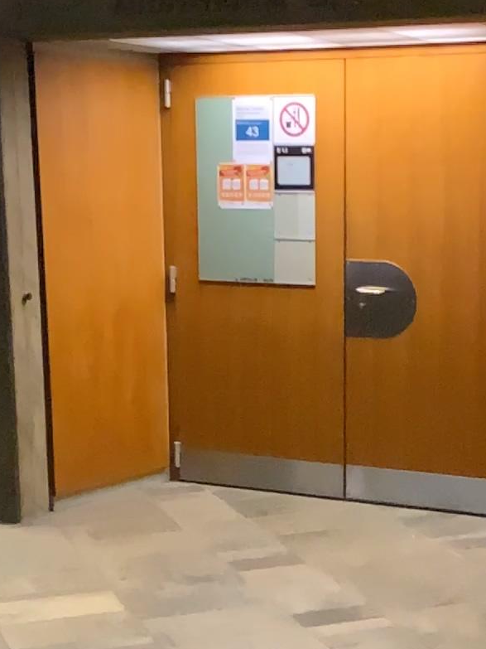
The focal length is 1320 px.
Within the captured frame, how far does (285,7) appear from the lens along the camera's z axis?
4925 mm

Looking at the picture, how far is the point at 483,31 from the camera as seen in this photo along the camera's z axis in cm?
471

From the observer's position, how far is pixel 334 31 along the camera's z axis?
4820mm

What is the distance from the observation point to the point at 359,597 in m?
4.71
